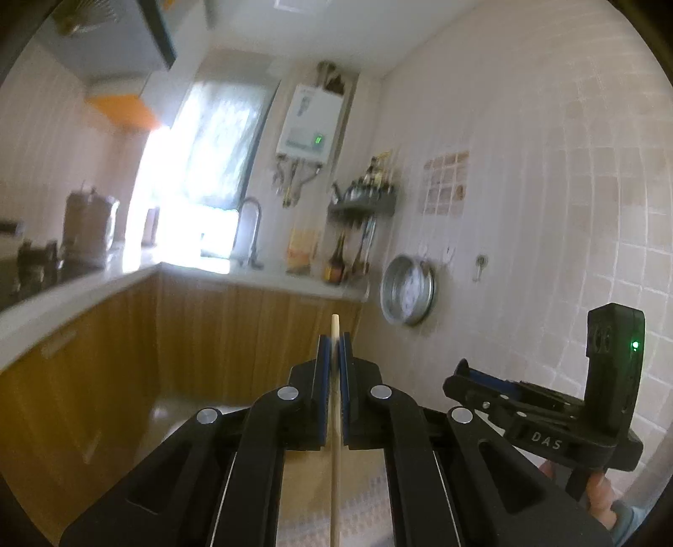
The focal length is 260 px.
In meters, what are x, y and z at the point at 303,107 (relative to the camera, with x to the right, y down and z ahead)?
(-0.238, -1.141, 1.454)

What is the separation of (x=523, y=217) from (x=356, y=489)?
27.36 inches

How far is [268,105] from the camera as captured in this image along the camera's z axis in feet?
4.861

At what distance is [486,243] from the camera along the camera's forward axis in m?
0.660

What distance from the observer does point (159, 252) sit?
1143 mm

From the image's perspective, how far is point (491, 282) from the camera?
2.065ft

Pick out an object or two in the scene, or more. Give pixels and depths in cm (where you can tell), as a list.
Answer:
- cabinets [236, 337]: 117.6 cm
- chopstick [335, 425]
- pan [407, 290]: 100.0 cm

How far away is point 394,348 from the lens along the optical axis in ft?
3.342

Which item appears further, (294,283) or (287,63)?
(287,63)

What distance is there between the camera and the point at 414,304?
912 mm

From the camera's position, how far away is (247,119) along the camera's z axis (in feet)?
4.798

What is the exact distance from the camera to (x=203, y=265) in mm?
1140

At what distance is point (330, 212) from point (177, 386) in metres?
1.363

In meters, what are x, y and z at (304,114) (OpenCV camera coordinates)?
(-0.228, -1.089, 1.467)

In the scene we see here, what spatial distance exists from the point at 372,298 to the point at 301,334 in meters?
0.398

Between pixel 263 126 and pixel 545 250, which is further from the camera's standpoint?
pixel 263 126

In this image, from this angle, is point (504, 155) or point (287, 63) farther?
point (287, 63)

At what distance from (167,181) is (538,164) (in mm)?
1929
